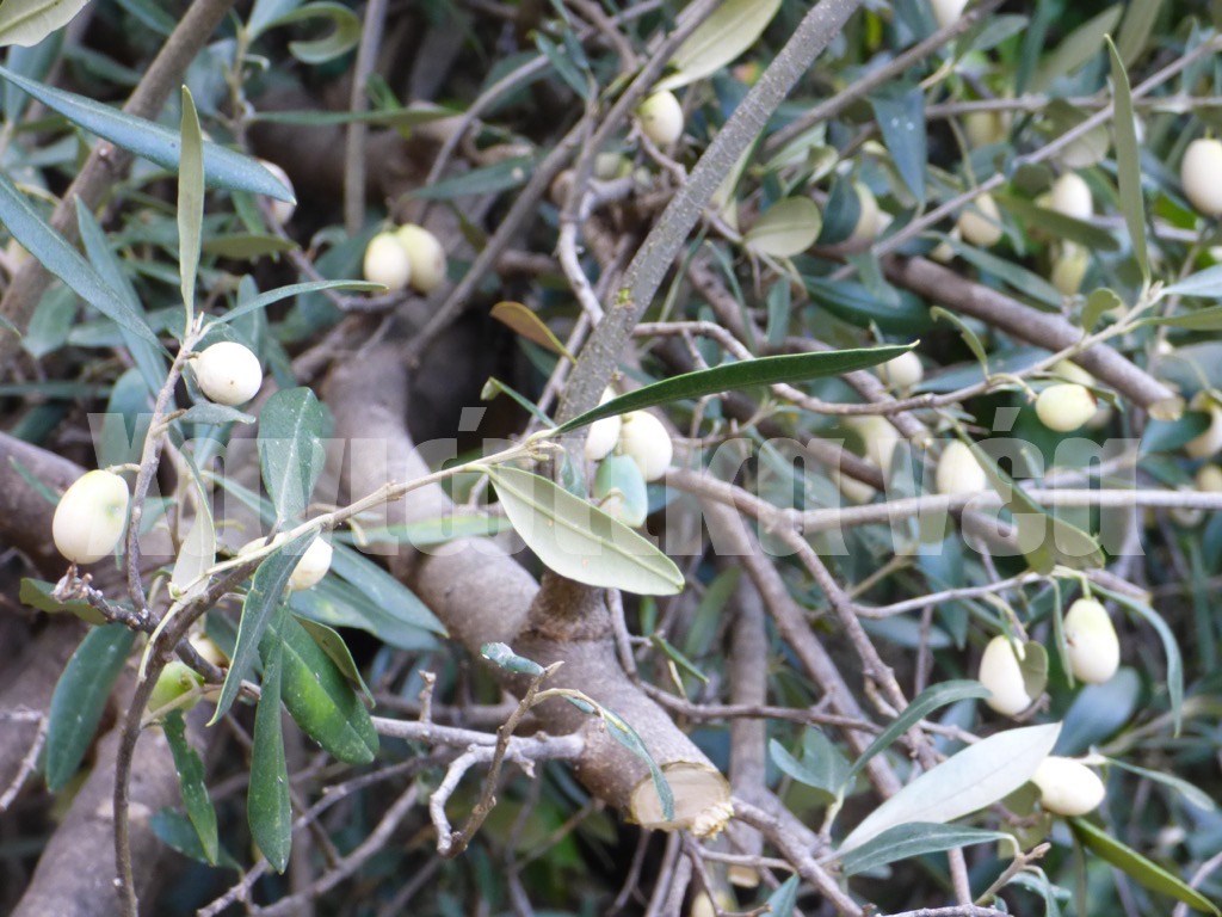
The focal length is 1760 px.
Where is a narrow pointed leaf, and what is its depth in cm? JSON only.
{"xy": [740, 379], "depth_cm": 31.7}
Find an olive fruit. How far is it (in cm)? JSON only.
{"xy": [91, 517], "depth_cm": 35.5}
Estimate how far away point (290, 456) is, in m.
0.346
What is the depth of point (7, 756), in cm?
47.2
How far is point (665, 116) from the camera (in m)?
0.505
